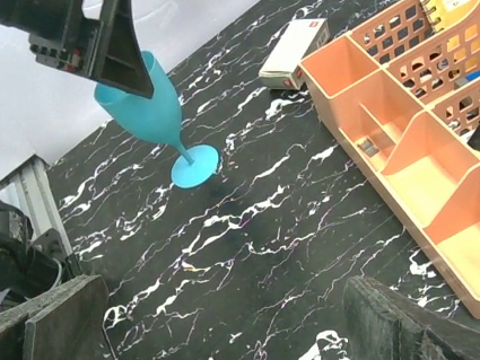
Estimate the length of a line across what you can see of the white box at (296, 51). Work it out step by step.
Actual span ≈ 11.5 cm
Edges: (275, 88), (314, 20)
Apparent span = √((314 - 275)² + (88 - 20)²) = 78 px
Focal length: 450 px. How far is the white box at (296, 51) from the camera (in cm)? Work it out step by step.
Distance = focal length × actual span / apparent span = 450 × 11.5 / 78 = 66.3 cm
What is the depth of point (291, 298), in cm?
46.0
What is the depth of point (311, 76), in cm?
49.0
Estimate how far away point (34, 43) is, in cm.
39.1
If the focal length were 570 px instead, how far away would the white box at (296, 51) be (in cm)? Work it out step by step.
Distance = focal length × actual span / apparent span = 570 × 11.5 / 78 = 84.0 cm
